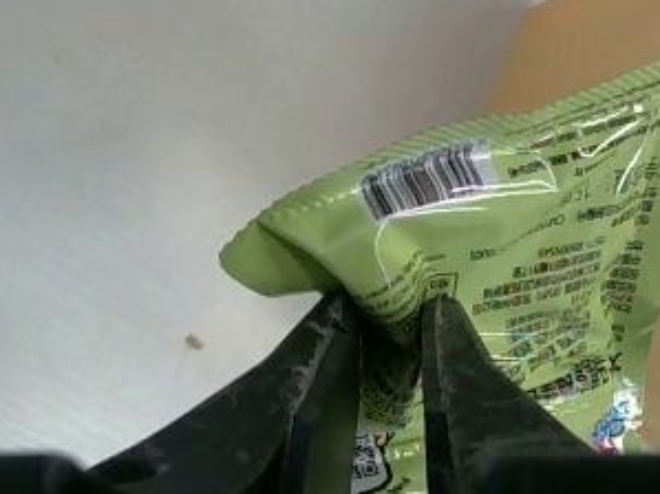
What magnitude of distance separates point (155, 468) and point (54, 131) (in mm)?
230

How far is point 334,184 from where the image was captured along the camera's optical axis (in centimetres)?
13.7

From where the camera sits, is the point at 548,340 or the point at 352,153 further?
the point at 352,153

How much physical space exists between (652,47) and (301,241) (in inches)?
7.31

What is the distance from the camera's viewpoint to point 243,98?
313 mm

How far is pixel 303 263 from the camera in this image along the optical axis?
14.1 cm

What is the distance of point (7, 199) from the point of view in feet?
0.930

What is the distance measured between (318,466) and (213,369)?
22.9cm

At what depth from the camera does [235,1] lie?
12.16 inches

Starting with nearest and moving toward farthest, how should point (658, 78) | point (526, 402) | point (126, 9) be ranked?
point (526, 402) < point (658, 78) < point (126, 9)

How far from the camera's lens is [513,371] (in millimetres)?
162

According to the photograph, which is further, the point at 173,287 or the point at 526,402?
the point at 173,287

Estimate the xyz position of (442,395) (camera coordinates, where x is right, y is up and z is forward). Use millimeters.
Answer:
(13, -17, 97)

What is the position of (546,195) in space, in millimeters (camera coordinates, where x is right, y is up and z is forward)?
(36, 9, 143)

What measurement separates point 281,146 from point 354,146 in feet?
0.099

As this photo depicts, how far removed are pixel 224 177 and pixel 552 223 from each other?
0.184 metres

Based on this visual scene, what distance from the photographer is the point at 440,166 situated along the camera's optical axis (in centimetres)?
13.6

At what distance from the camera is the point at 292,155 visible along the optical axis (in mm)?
324

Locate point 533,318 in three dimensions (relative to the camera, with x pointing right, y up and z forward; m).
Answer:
(0.038, -0.013, 0.157)

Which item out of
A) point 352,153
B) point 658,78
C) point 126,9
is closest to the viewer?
point 658,78

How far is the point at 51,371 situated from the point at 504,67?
0.697ft

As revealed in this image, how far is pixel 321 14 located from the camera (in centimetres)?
32.4

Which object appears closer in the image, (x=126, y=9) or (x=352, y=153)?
(x=126, y=9)
